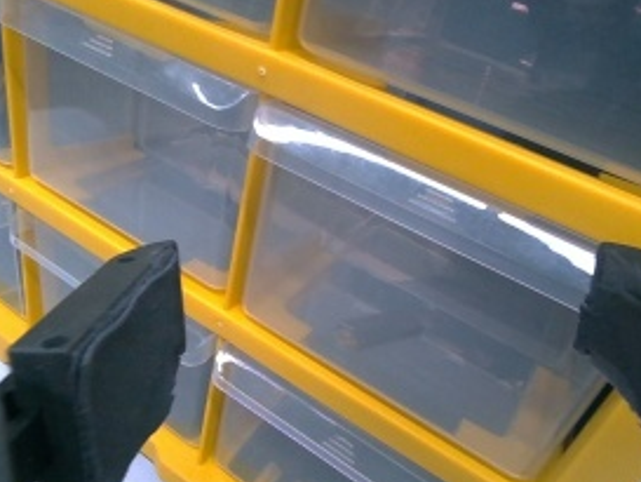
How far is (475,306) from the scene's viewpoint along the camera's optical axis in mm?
138

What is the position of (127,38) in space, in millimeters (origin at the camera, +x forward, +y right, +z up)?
(163, -61, 64)

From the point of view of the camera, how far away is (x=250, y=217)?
169 millimetres

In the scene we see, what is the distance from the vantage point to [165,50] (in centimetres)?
15.7

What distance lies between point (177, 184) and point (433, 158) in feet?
0.32

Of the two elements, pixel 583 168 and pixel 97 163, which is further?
pixel 97 163

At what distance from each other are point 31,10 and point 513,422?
20.7 centimetres

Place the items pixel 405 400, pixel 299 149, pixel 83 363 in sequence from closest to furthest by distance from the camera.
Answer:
1. pixel 83 363
2. pixel 299 149
3. pixel 405 400

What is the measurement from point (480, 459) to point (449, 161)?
0.314ft

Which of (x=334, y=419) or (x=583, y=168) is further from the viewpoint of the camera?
(x=334, y=419)

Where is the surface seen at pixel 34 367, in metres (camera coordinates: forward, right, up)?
(0.065, -0.036, -0.016)

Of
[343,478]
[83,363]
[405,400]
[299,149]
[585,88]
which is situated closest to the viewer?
[83,363]

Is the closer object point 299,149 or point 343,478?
point 299,149

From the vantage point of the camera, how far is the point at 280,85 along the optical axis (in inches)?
5.56

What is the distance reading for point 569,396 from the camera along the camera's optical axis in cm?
13.4

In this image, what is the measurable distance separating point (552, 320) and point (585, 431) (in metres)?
0.03

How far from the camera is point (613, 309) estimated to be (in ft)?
0.28

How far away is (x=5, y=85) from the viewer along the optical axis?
0.21 meters

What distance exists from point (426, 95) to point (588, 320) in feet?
0.22

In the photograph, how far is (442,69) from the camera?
12.3cm

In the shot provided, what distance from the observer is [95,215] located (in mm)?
216

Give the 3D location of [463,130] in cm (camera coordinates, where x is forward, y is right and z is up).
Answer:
(12.2, 3.5, 2.7)

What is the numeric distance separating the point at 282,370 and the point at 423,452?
0.06 m
